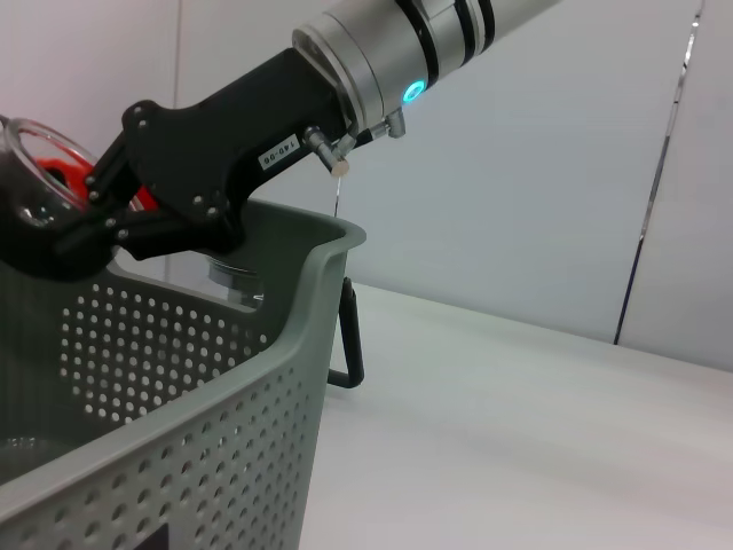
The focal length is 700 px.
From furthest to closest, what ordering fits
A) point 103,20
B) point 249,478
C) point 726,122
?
1. point 726,122
2. point 103,20
3. point 249,478

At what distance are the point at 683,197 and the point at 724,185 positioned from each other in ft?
0.143

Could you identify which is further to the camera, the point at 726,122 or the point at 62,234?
the point at 726,122

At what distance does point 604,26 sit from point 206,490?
74.4 cm

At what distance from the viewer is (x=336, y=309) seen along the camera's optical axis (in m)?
0.332

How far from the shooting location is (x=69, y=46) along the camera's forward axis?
472 millimetres

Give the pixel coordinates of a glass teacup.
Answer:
(29, 189)

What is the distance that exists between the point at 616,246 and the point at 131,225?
662 millimetres

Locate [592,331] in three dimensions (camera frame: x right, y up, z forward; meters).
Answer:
(0.291, -0.065, 0.873)

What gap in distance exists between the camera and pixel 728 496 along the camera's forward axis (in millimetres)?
530

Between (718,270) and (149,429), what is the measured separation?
2.541 feet

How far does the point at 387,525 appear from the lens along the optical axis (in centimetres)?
43.8

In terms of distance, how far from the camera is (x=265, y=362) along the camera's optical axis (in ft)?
0.857

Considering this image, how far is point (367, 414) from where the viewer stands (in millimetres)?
579

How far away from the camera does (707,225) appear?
80.7 cm

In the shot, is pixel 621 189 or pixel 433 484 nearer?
pixel 433 484

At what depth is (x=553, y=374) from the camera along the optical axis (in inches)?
28.50

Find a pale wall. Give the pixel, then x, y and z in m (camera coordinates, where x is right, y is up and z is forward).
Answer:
(551, 138), at (0.233, 0.172, 0.849)

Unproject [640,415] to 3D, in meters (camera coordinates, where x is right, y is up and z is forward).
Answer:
(0.262, -0.126, 0.655)
